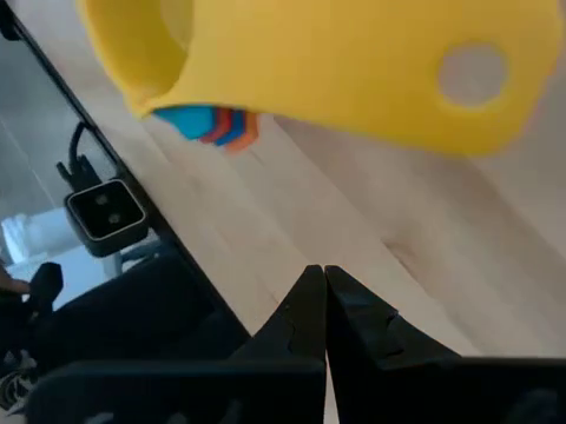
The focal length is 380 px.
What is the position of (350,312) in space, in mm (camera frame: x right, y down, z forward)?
(13, 20, 76)

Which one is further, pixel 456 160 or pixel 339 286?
pixel 456 160

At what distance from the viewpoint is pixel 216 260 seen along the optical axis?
0.268m

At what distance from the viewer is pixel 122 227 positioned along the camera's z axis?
282mm

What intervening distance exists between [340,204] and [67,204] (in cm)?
21.3

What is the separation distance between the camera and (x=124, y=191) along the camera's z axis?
298mm

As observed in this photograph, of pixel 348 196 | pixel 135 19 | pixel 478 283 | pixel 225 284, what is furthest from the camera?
pixel 225 284

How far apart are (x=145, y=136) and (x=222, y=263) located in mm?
105

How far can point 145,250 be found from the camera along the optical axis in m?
0.311

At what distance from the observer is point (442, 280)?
14.6 centimetres

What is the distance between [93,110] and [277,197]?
211 millimetres

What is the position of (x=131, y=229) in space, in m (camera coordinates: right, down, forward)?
(-0.111, 0.013, 0.285)

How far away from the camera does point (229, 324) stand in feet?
0.956

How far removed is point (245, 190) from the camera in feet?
0.699

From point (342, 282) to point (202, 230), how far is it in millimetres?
185

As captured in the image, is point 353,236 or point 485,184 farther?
point 353,236

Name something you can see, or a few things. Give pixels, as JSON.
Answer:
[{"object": "yellow handle", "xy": [388, 59]}]

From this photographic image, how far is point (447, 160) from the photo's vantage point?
12.8 cm
